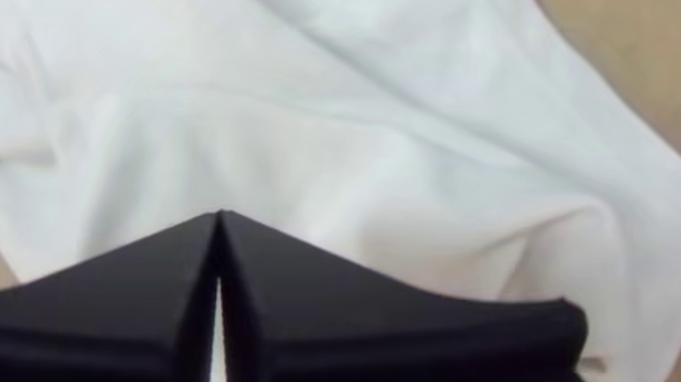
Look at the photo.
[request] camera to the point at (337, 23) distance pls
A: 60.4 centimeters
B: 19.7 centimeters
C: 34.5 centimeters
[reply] B
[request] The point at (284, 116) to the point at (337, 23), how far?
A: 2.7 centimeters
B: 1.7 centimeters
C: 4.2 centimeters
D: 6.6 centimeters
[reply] C
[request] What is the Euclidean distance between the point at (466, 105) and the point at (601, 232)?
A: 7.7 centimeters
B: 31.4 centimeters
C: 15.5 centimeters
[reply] A
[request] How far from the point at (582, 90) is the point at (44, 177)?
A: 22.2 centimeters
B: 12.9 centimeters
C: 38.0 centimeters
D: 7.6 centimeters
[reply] A
